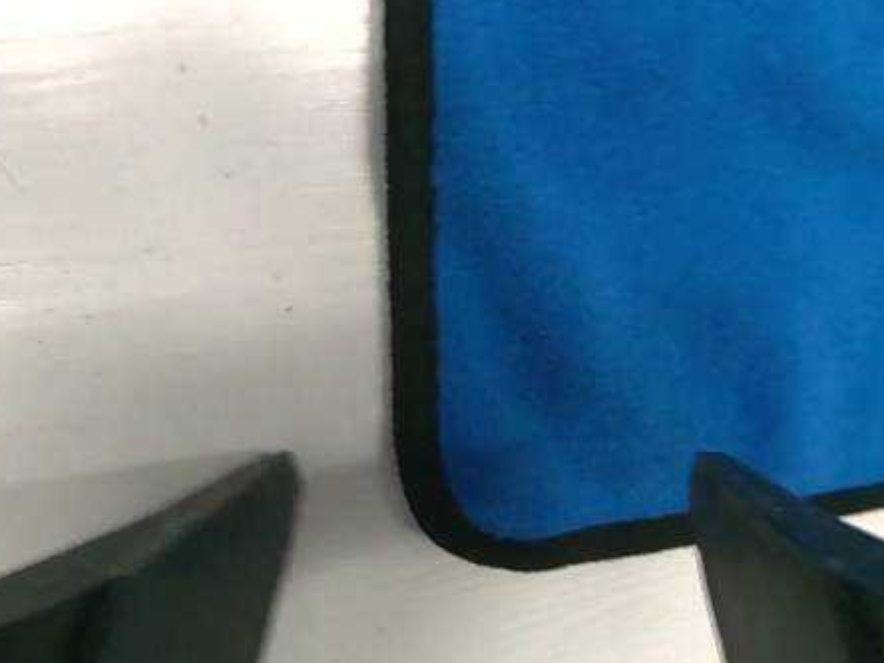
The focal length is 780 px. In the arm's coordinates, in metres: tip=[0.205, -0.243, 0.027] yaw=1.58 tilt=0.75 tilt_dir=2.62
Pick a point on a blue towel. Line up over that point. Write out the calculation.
Blue towel: pixel (769, 182)
Spot straight below the gripper: (462, 444)
Error right in the picture ≈ 0.074 m
Error up in the picture ≈ 0.052 m
Picture right, in the arm's axes = (cos(yaw), sin(yaw)) = (cos(1.58), sin(1.58)) = (-0.009, 1.000)
Picture up, in the arm's axes = (-sin(yaw), cos(yaw)) = (-1.000, -0.009)
Move = error right × picture right + error up × picture up = 0.074 × (-0.009, 1.000) + 0.052 × (-1.000, -0.009) = (-0.053, 0.074) m
New position = tip + move = (0.205, -0.243) + (-0.053, 0.074) = (0.152, -0.169) m
Length of the move = √((-0.053)² + 0.074²) = 0.091 m
Lined up before the move (within 0.02 m)? 0.091 ≥ 0.02, so no
